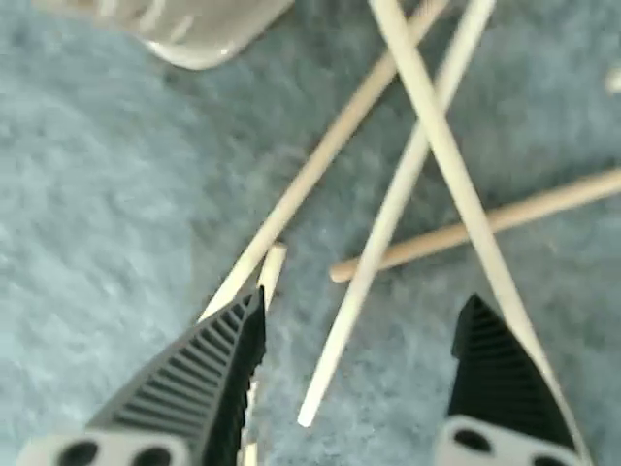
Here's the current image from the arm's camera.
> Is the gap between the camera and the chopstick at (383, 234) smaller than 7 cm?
no
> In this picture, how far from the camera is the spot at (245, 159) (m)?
I'd say 0.139 m.
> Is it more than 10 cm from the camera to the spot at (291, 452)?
yes
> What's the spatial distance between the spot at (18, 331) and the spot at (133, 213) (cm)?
It's about 6.8 cm.
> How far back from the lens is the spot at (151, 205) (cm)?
Its depth is about 14.6 cm.
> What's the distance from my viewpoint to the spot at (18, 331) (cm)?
Depth: 16.4 cm.
